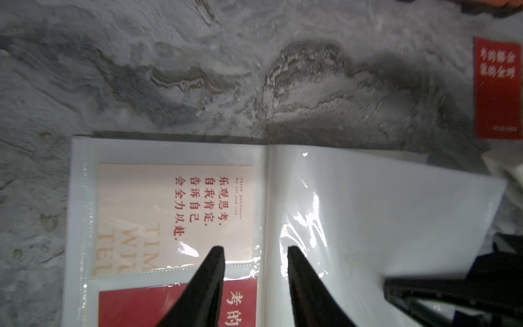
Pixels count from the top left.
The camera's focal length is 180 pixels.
(1) Does the cream card lie on the left-hand or right-hand side of the gripper?
Solution: left
(2) Give me the depth of the cream card. [cm] No need to be exact. Just the number.
Solution: 18
